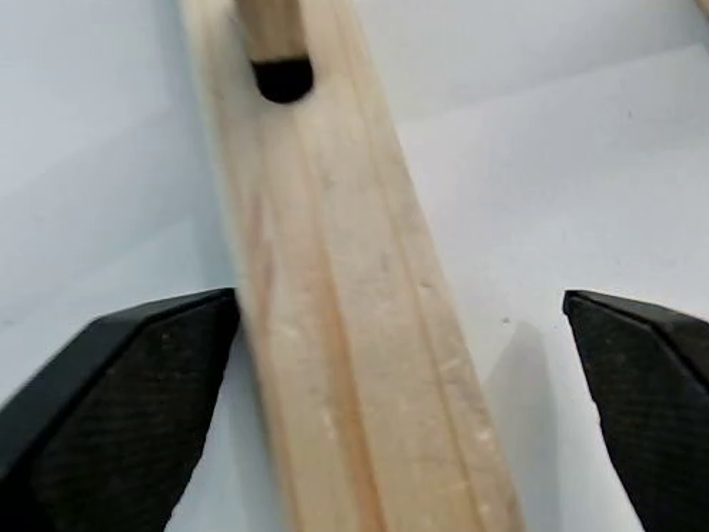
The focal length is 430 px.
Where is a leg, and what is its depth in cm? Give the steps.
Location: (346, 326)
Endpoints: (241, 262), (424, 226)
Size in the image = √((424 - 241)² + (262 - 226)²) = 187 px
Real size ≈ 3.7 cm
Depth = focal length × real size / size in the image = 430 × 3.7 / 187 = 8.5 cm
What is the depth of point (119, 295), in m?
0.099
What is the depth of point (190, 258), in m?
0.104
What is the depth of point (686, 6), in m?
0.153
